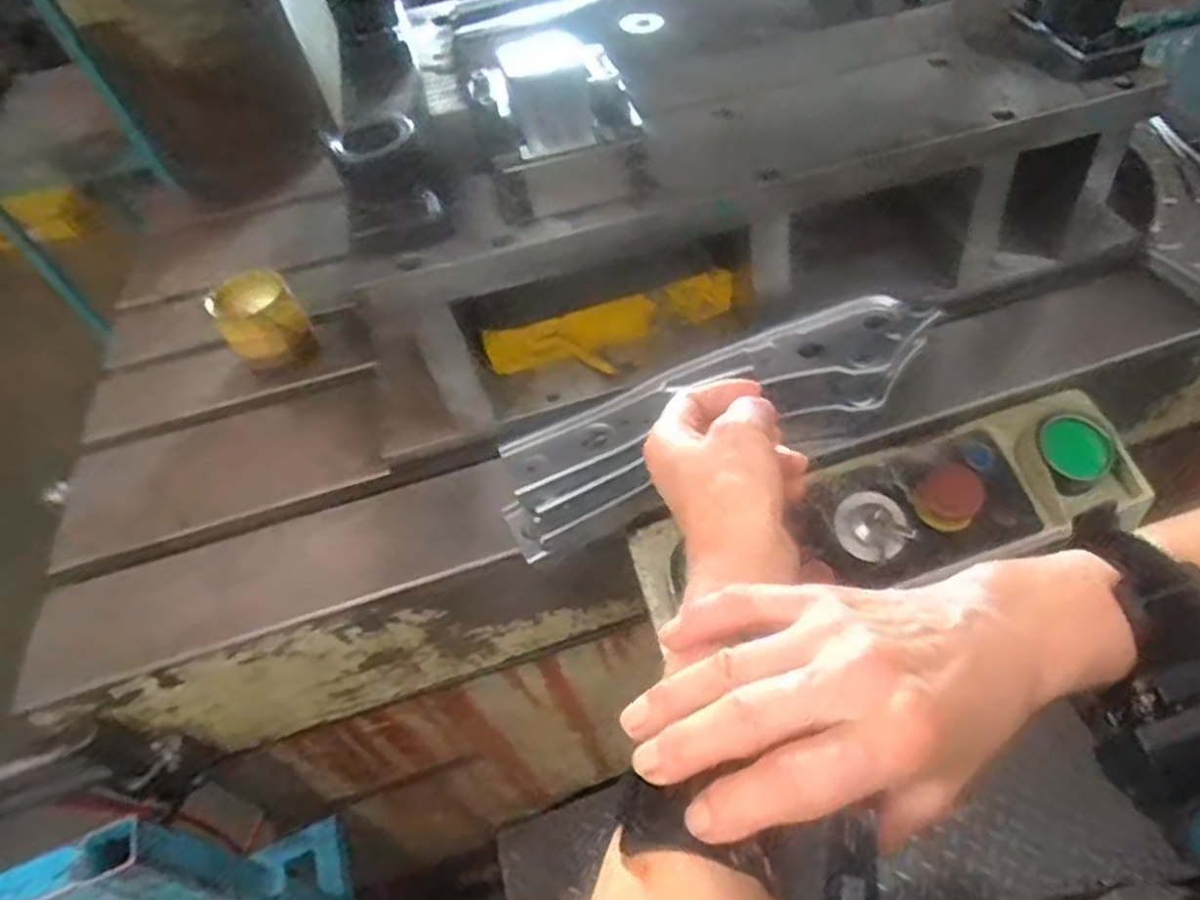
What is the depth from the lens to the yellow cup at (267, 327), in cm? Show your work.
Edge pixels: (234, 275), (289, 366)
Physical size across the view ≈ 12.2 cm
Apparent size = √((289 − 234)² + (366 − 275)²) = 106 px
Focal length ≈ 770 px
Distance from the camera = focal length × physical size ÷ apparent size = 770 × 12.2 ÷ 106 = 88.6 cm
